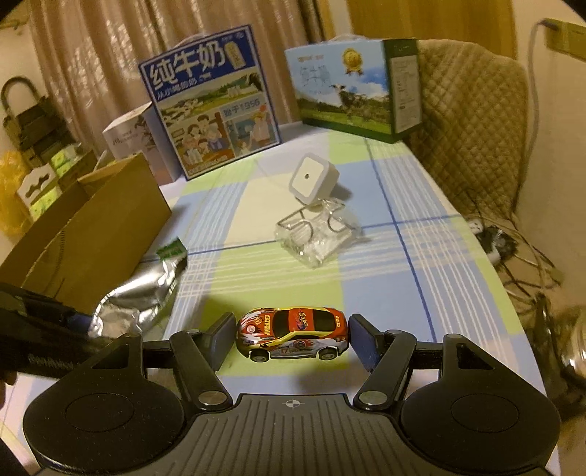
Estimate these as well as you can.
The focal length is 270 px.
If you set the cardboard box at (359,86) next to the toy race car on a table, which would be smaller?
the toy race car
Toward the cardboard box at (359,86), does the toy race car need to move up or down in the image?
up
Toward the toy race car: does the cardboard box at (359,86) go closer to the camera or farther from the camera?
closer
